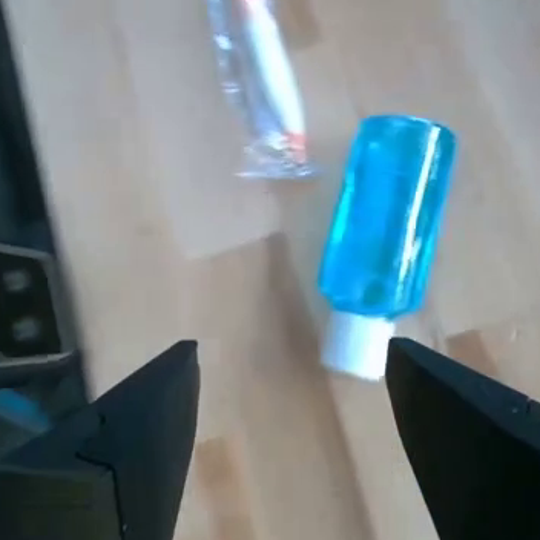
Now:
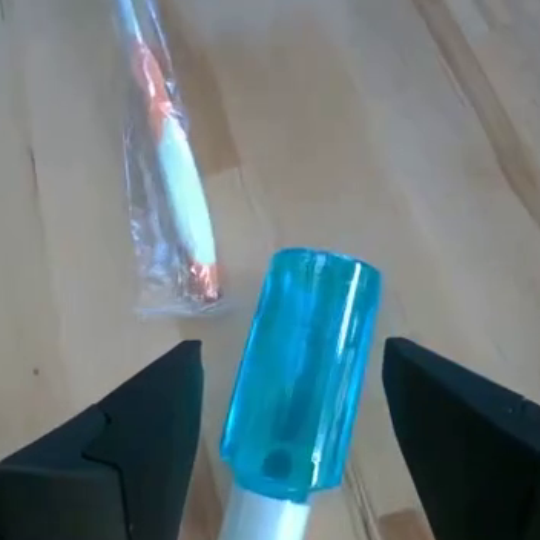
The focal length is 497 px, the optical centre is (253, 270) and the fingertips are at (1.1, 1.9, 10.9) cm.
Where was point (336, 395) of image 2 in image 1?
[417, 238]
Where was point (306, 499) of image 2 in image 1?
[392, 319]
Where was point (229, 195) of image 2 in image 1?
[314, 69]
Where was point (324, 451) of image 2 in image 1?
[406, 283]
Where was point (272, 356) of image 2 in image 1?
[363, 207]
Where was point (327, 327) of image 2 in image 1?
[410, 183]
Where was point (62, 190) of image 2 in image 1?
[156, 67]
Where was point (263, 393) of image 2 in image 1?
[357, 237]
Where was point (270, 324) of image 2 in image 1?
[360, 181]
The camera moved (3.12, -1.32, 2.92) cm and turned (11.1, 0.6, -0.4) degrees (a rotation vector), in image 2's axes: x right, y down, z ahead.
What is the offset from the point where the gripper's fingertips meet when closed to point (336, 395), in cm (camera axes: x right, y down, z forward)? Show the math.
Same point in image 1: (417, 238)
Lens distortion: small
Corrected for the turn = (417, 238) rotated by (-11.1, -0.6, 0.4) degrees = (412, 336)
Shift in x = 412 - 336 = 76 px
Pixels from centre = 412 - 253 = 159 px
Depth = (focal length × move right - pixels from centre × move ahead) / shift = (497 × 3.12 - 159 × 2.92) / 76 = (1550.64 - 464.28) / 76 = 1086.36 / 76 = 14.3 cm
Right of the camera = (x - centre x) × depth / focal length = (336 - 253) × 14.3 / 497 = 2.4 cm
Down from the camera = (y - centre y) × depth / focal length = (395 - 270) × 14.3 / 497 = 3.6 cm
From the fingertips = (right, down, depth) - fingertips = (2.4, 3.6, 14.3) - (1.1, 1.9, 10.9) = (1.3, 1.7, 3.4) cm
Between the fingers? no
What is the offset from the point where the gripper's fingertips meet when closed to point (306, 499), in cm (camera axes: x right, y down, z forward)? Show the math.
Same point in image 1: (392, 319)
Lens distortion: small
Corrected for the turn = (392, 319) rotated by (-11.1, -0.6, 0.4) degrees = (391, 420)
Shift in x = 391 - 306 = 85 px
Pixels from centre = 391 - 253 = 138 px
Depth = (focal length × move right - pixels from centre × move ahead) / shift = (497 × 3.12 - 138 × 2.92) / 85 = (1550.64 - 402.96) / 85 = 1147.68 / 85 = 13.5 cm
Right of the camera = (x - centre x) × depth / focal length = (306 - 253) × 13.5 / 497 = 1.4 cm
Down from the camera = (y - centre y) × depth / focal length = (499 - 270) × 13.5 / 497 = 6.2 cm
From the fingertips = (right, down, depth) - fingertips = (1.4, 6.2, 13.5) - (1.1, 1.9, 10.9) = (0.3, 4.3, 2.6) cm
Between the fingers? no
